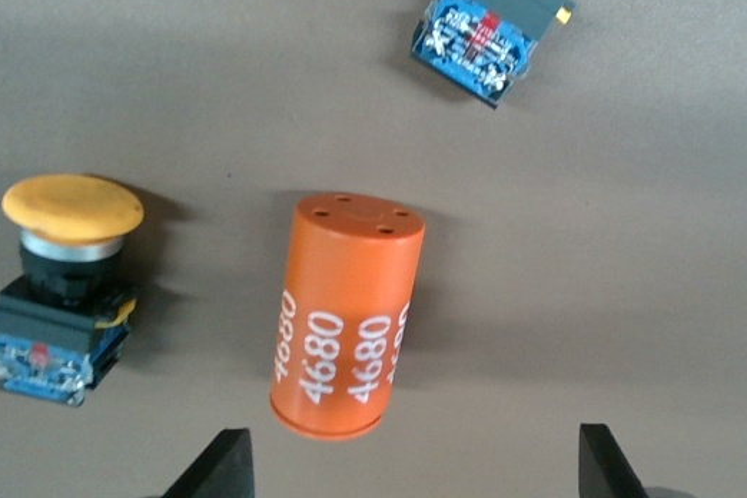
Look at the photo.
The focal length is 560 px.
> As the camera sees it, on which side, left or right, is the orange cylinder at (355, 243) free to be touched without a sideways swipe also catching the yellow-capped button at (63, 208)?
right
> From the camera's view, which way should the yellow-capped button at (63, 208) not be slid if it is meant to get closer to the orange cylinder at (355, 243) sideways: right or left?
left
